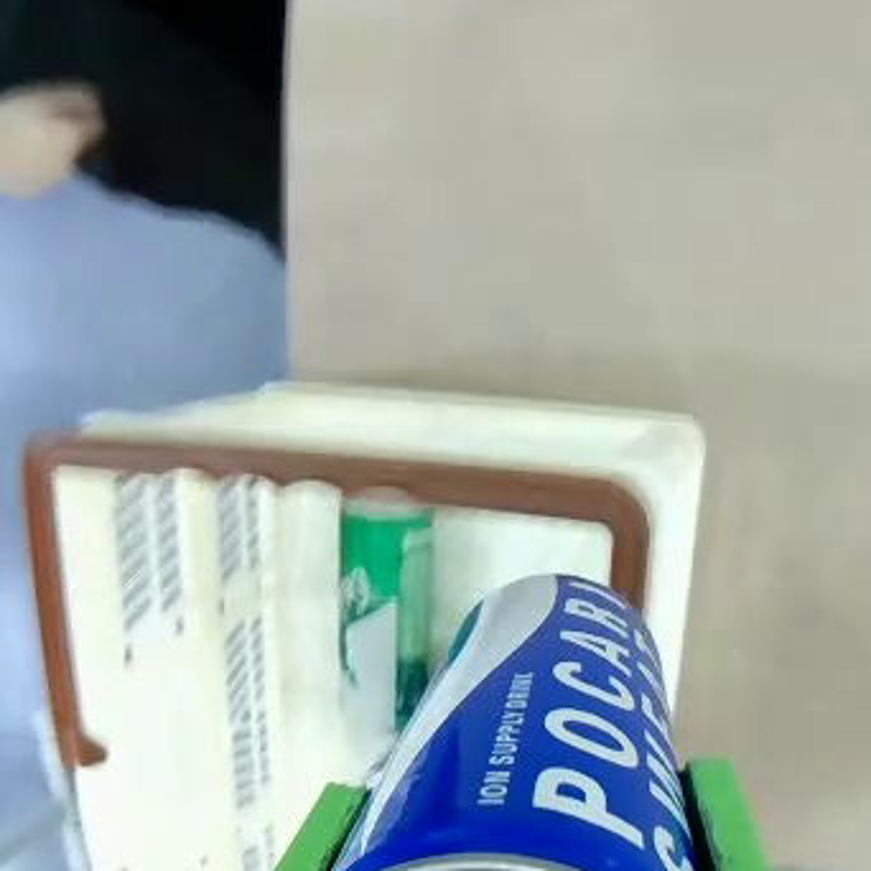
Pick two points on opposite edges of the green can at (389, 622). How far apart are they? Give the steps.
True span: about 4.9 cm
Edge pixels: (339, 622), (429, 622)
Span in the image = 429 - 339 = 90 px
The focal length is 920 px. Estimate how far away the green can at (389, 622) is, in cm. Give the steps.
Distance = focal length * true span / span in the image = 920 * 4.9 / 90 = 50.1 cm
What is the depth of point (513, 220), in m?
0.46
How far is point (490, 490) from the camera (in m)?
0.29
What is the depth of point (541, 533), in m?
0.50
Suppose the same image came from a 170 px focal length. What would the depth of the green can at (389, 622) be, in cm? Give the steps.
Distance = focal length * true span / span in the image = 170 * 4.9 / 90 = 9.3 cm
